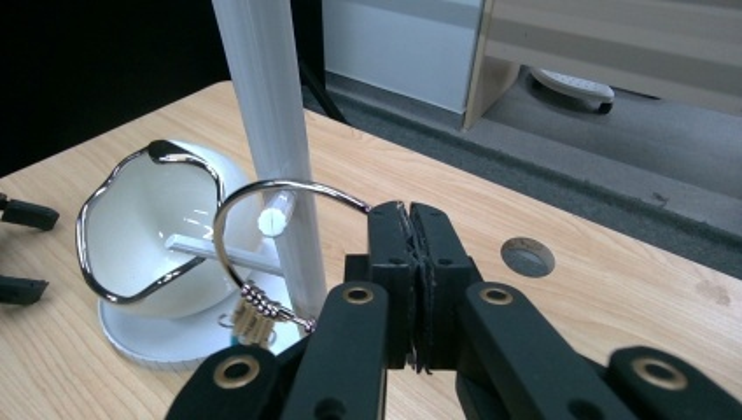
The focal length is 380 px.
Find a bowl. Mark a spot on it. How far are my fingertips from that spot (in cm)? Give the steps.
Where the fingertips would meet: at (400, 239), depth ≈ 11.2 cm
Bowl: at (158, 198), depth ≈ 32.4 cm
Forward = object depth − fingertip depth = 32.4 − 11.2 = 21.2 cm
Right of the fingertips ≈ -19.0 cm
Down from the fingertips ≈ -1.9 cm
Total distance = √(forward² + right² + down²) = √(21.2² + (-19.0)² + (-1.9)²) = 28.5 cm
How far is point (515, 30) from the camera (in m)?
1.31
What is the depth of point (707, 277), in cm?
34.3
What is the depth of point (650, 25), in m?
1.09
